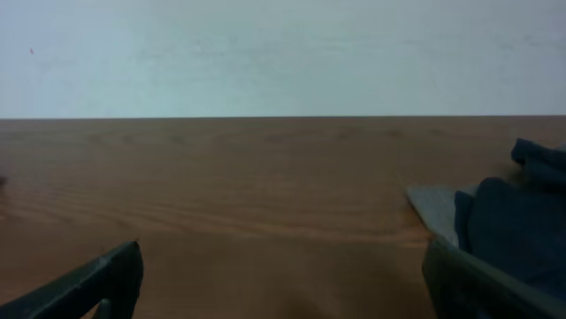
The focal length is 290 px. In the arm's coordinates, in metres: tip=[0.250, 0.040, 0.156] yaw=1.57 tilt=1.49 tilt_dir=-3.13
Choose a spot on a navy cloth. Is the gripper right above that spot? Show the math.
Navy cloth: pixel (509, 222)
Where the gripper would land: below the picture
Offset right in the picture ≈ 0.217 m
Offset up in the picture ≈ 0.155 m
Picture right, in the arm's axes = (cos(yaw), sin(yaw)) = (cos(1.57), sin(1.57)) = (0.001, 1.000)
Picture up, in the arm's axes = (-sin(yaw), cos(yaw)) = (-1.000, 0.001)
Move = offset right · picture right + offset up · picture up = 0.217 · (0.001, 1.000) + 0.155 · (-1.000, 0.001) = (-0.155, 0.217) m
New position = tip + move = (0.250, 0.040) + (-0.155, 0.217) = (0.095, 0.257) m
Distance to move = √((-0.155)² + 0.217²) = 0.267 m
Lined up (within 0.02 m)? 0.267 ≥ 0.02, so no
